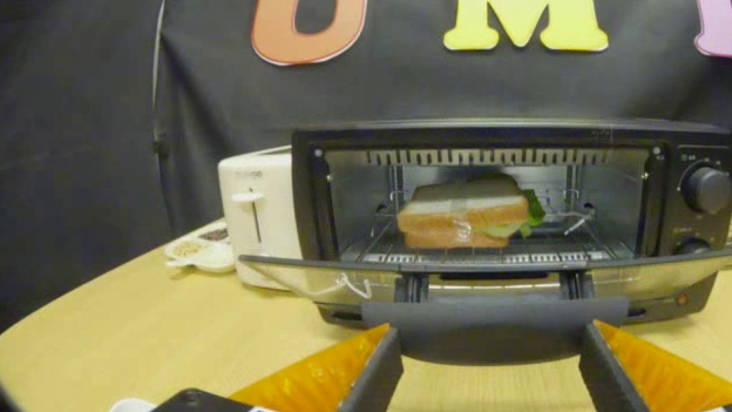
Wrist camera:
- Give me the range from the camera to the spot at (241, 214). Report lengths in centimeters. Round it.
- Roughly 39 cm
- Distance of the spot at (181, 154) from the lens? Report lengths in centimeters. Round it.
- Roughly 84 cm
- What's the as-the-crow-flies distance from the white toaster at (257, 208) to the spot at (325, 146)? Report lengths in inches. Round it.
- Roughly 6 in
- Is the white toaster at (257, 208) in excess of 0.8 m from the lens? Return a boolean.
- False
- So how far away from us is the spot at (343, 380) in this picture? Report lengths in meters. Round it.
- Roughly 0.11 m
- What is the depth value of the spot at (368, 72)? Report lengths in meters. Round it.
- Roughly 0.75 m
